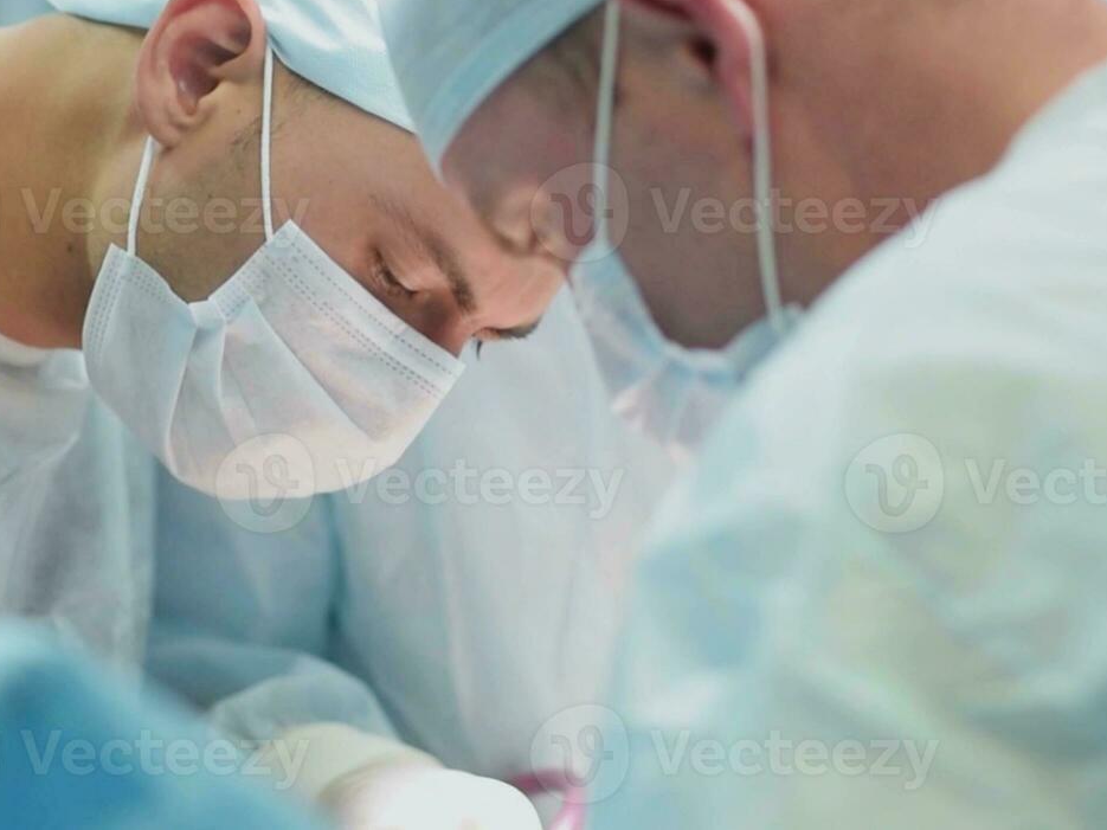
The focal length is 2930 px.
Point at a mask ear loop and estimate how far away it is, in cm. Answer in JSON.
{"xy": [764, 173], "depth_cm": 86.4}
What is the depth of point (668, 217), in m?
0.896
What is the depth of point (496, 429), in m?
1.479
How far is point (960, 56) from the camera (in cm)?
85.6
